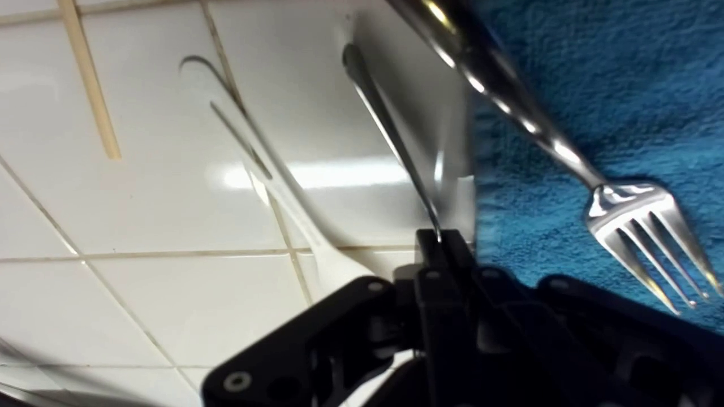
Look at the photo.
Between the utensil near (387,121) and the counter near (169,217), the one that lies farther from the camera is the counter.
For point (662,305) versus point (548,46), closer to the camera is point (548,46).
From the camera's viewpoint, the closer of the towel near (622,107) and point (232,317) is the towel near (622,107).
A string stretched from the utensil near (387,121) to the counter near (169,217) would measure 11.1 centimetres.
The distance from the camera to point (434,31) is 11.7 centimetres.
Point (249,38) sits 12.9 centimetres from the camera.
